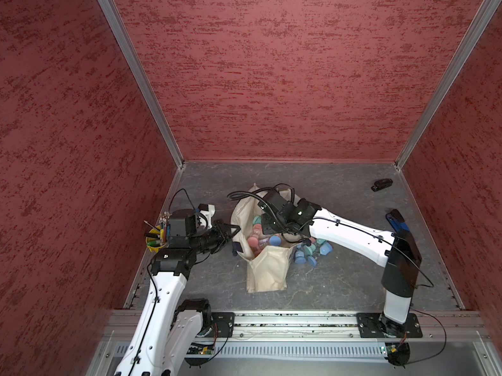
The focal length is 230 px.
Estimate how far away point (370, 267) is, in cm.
88.6
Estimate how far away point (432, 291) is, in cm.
83.3
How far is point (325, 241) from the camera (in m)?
0.548
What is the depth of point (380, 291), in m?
0.831
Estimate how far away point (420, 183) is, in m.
1.103
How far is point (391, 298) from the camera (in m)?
0.573
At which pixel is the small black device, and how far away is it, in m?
(379, 184), 1.100 m
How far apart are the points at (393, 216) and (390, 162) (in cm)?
39.3
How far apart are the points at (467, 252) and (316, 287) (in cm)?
55.7
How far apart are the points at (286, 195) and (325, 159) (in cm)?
51.0
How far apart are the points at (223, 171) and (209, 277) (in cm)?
53.5
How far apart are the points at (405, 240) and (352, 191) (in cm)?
65.7
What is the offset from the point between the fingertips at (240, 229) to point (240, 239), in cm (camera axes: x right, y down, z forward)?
0.2, 2.9, -1.6
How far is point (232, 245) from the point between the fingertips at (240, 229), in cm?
6.4
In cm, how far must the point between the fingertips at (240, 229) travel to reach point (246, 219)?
8.4
